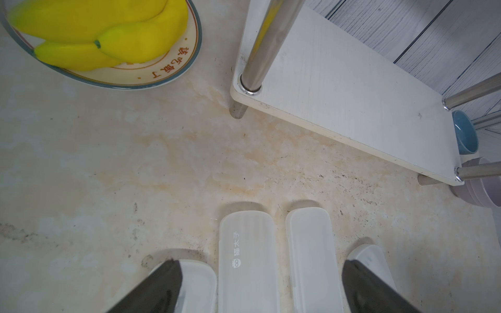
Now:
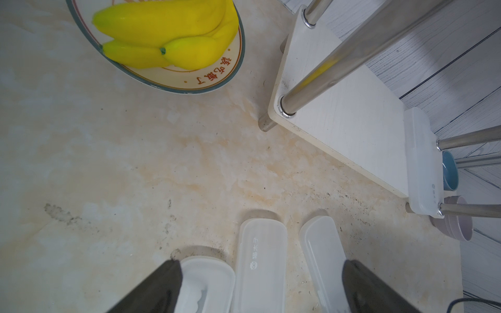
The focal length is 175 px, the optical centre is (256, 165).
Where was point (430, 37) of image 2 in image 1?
out of view
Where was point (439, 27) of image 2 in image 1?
out of view
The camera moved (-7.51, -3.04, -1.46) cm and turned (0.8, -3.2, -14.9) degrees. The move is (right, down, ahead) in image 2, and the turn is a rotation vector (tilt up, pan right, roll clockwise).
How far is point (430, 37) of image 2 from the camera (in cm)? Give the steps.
Match in image 1: out of view, so can't triangulate
Depth ≈ 35.1 cm
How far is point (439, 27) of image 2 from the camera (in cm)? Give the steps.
Match in image 1: out of view, so can't triangulate
Depth ≈ 33.3 cm
